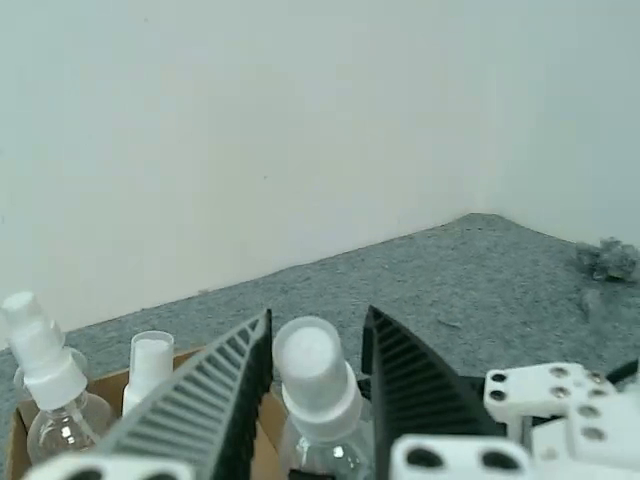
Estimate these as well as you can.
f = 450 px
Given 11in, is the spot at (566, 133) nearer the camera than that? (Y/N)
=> N
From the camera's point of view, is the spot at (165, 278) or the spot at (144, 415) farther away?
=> the spot at (165, 278)
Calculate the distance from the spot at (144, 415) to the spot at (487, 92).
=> 26.1in
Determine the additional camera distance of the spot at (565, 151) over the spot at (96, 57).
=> 8.4in
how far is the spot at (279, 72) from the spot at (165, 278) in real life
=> 10.3in
